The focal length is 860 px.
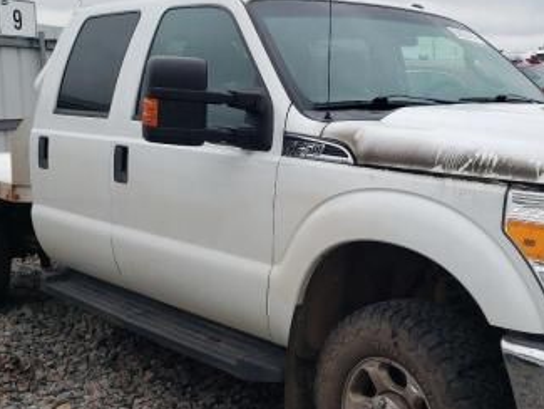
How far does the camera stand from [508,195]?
2.50 m

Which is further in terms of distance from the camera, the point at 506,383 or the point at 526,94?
the point at 526,94

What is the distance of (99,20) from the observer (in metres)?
4.82

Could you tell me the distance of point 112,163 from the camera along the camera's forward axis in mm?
4295

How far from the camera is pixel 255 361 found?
11.3 feet

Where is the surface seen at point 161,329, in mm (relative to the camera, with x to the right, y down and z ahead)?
(-496, 566, 3950)

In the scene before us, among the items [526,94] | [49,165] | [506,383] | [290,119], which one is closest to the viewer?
[506,383]

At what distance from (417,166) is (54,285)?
9.08 ft

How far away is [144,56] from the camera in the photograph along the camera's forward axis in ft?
14.1

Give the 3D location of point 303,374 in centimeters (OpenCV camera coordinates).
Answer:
(13, 67, 338)

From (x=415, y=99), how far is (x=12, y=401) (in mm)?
2550

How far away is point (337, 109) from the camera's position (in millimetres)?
3368

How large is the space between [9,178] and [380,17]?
275cm

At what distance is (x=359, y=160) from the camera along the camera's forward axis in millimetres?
2987

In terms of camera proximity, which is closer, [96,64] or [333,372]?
[333,372]

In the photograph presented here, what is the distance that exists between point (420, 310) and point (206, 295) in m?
1.23

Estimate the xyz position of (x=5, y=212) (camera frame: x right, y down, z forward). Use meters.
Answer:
(-1.80, 0.06, 6.09)

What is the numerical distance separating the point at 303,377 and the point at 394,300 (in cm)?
63

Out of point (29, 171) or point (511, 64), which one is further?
point (29, 171)

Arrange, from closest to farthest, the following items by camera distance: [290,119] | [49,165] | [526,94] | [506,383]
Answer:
[506,383], [290,119], [526,94], [49,165]

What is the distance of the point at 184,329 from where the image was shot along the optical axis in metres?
3.91

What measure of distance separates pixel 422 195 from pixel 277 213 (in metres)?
0.74

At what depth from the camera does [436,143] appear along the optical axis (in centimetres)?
276
